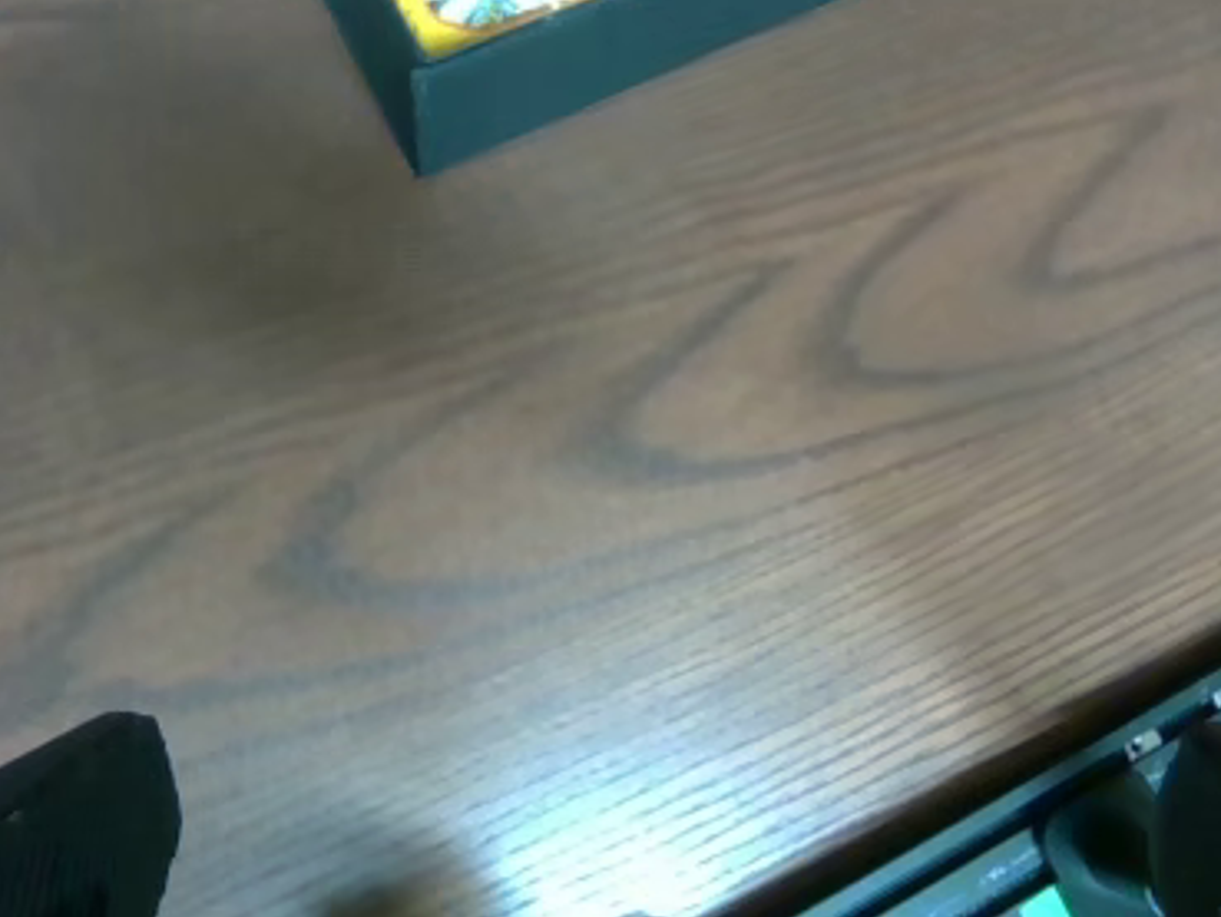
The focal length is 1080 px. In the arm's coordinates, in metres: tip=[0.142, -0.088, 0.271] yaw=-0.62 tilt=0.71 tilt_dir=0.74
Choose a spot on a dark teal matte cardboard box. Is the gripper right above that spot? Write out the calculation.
Dark teal matte cardboard box: pixel (474, 97)
Spot straight below the gripper: (495, 684)
Offset right in the image ≈ -0.018 m
Offset up in the image ≈ 0.191 m
Image right, in the arm's axes = (cos(yaw), sin(yaw)) = (cos(-0.62), sin(-0.62)) = (0.814, -0.581)
Image up, in the arm's axes = (-sin(yaw), cos(yaw)) = (0.581, 0.814)
Move = offset right · image right + offset up · image up = -0.018 · (0.814, -0.581) + 0.191 · (0.581, 0.814) = (0.096, 0.166) m
Goal = tip + move = (0.142, -0.088) + (0.096, 0.166) = (0.238, 0.078) m
Length of the move = √(0.096² + 0.166²) = 0.192 m
Lined up (within 0.02 m)? 0.192 ≥ 0.02, so no
